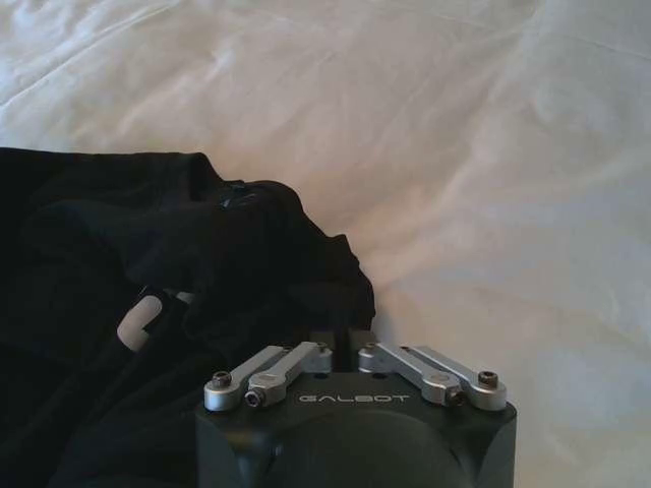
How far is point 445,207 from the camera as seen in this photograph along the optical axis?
320mm

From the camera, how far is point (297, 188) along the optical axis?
0.333 m

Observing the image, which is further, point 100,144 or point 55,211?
point 100,144

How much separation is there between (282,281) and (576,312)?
0.202m

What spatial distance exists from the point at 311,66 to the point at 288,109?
0.072 m

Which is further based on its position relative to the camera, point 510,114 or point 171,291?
point 510,114

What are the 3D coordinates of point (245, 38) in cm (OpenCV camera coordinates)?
(-8.7, -23.2, 44.2)

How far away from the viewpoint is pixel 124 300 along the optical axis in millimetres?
250

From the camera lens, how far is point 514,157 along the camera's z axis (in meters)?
0.347

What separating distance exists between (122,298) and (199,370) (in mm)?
71

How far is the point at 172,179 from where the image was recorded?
1.020 ft

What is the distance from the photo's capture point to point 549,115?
0.375 metres

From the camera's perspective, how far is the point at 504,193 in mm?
326

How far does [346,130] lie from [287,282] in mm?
174

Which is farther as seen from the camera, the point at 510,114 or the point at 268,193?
the point at 510,114

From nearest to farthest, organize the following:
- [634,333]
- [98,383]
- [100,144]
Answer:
[98,383]
[634,333]
[100,144]

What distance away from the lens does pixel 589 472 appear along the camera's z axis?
220mm

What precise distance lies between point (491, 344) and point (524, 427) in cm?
5.1

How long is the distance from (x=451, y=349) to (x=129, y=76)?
0.386 m

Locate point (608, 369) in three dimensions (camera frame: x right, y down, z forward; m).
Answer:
(0.182, 0.080, 0.252)

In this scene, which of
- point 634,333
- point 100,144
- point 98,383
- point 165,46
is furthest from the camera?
point 165,46

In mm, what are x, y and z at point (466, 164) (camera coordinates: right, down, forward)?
(124, -71, 345)

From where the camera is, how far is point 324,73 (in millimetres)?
408
